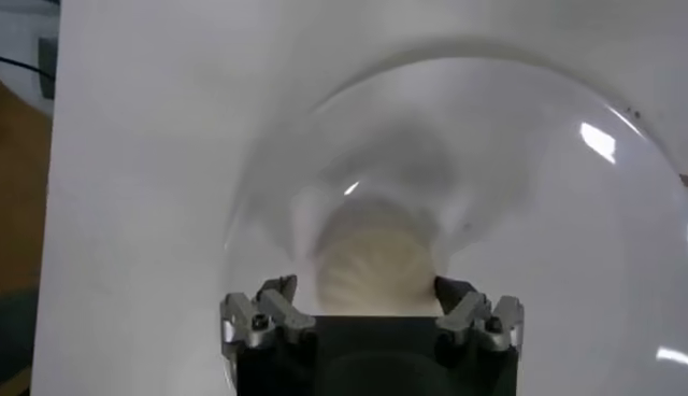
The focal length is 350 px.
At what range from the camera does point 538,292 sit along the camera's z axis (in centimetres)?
24.3

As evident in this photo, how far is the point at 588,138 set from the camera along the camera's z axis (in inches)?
8.92

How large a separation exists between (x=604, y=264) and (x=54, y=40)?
972mm

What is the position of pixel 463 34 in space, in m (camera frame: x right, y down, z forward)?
(0.079, -0.112, 0.238)

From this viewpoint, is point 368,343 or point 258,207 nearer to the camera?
point 368,343

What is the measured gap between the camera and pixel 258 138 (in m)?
0.24

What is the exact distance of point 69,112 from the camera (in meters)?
0.24

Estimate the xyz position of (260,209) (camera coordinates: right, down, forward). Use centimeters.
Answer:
(-5.6, 0.6, 22.8)

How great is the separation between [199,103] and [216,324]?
15.5cm

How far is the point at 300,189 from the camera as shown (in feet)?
0.75

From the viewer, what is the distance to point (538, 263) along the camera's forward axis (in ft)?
0.79

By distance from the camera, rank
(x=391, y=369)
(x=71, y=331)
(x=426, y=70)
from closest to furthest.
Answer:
1. (x=391, y=369)
2. (x=426, y=70)
3. (x=71, y=331)

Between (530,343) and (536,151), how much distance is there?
5.30 inches

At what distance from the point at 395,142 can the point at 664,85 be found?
19.1 cm

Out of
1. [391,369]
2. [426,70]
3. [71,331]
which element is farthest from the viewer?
[71,331]

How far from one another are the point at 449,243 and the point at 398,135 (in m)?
0.08

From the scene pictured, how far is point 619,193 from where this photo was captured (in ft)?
0.76

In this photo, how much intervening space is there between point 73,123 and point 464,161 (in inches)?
10.61

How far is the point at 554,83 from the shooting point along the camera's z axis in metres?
0.22

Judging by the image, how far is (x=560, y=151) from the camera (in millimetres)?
231

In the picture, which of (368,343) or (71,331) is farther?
(71,331)

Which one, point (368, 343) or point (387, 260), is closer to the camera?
point (368, 343)

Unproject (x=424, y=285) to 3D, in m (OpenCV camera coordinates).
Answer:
(0.054, 0.061, 0.248)
